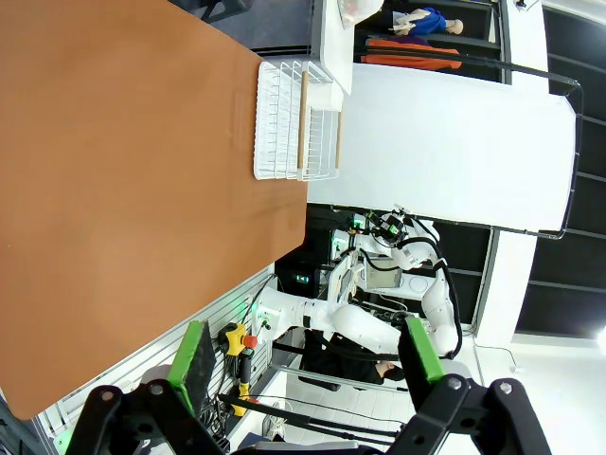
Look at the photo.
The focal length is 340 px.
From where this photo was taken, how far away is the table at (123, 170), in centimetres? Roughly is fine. 45 cm
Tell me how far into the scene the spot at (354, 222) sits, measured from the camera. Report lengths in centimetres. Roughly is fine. 244 cm
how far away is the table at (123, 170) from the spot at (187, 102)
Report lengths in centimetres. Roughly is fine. 19 cm
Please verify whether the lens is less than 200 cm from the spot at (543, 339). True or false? false
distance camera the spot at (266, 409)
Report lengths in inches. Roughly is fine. 34 in
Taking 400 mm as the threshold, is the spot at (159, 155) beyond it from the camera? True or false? true
